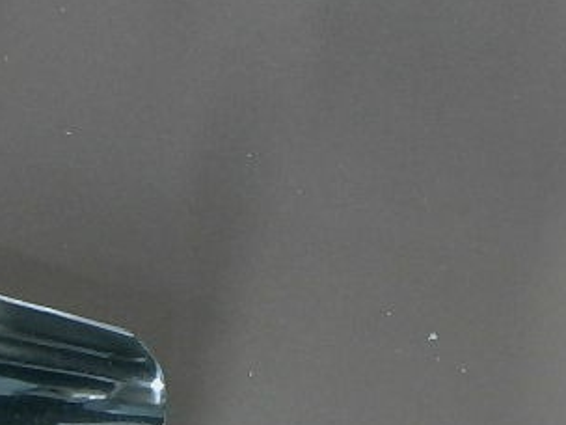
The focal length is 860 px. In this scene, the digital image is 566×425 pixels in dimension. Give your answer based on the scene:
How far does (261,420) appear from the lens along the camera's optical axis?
0.334 meters

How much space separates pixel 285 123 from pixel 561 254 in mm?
121

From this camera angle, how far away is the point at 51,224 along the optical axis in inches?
13.36

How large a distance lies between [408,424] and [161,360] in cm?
9.8

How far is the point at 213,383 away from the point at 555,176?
0.157m

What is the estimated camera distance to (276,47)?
0.342 m

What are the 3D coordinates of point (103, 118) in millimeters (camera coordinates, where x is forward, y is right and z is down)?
(341, -70, -37)

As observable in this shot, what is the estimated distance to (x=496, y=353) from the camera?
0.334 m

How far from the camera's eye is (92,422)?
32.8 cm

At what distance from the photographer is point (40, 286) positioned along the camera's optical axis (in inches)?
13.33

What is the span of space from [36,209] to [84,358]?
6.2 centimetres

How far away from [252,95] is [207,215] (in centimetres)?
5.0

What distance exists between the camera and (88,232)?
33.9 centimetres

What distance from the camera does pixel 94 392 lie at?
32.7cm

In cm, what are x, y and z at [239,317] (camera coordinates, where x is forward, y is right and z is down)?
(33.6, -1.7, 4.1)

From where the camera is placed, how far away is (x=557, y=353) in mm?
334

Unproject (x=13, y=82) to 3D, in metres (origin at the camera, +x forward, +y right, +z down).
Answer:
(0.342, -0.104, -0.050)

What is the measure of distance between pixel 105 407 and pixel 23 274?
6.0 cm
